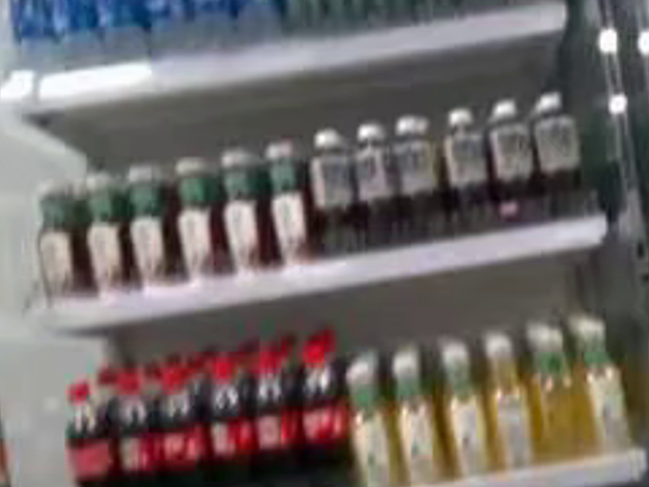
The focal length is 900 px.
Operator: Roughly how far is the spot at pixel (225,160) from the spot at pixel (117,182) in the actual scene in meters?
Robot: Somewhere around 0.17 metres.
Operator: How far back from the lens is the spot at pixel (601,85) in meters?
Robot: I'd say 1.23 metres.
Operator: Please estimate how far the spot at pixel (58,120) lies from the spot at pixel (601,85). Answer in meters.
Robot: Looks like 0.85 metres.
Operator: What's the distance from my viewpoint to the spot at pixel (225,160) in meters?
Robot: Looks like 1.40 metres.
